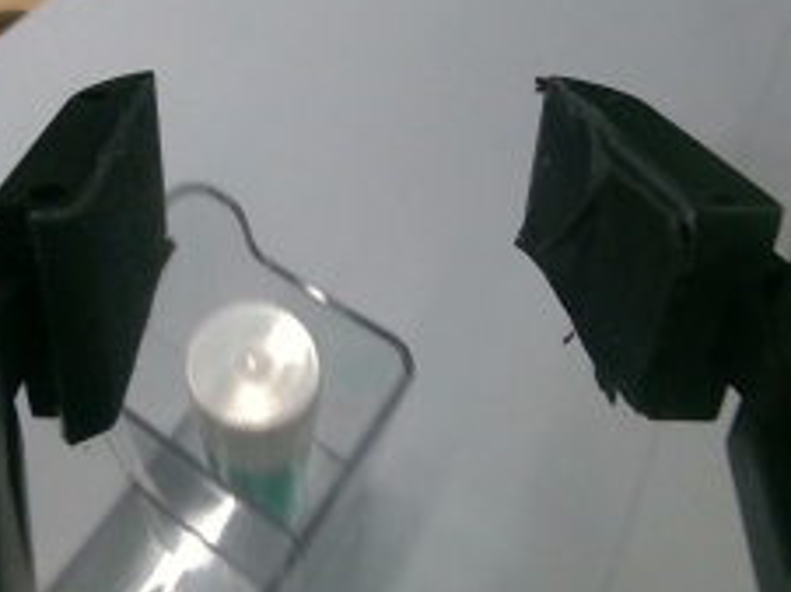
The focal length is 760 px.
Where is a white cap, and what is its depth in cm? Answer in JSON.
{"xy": [253, 355], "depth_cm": 13.9}
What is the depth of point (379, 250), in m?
0.27
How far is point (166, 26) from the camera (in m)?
0.34
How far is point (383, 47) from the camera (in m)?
0.33
